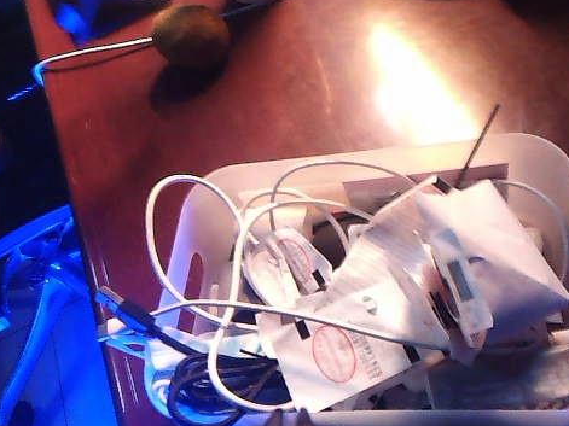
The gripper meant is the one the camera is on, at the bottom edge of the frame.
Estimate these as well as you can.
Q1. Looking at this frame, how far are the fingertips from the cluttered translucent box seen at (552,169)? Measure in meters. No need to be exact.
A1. Estimated at 0.25 m.

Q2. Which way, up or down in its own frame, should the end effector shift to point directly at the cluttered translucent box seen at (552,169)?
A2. Go down.

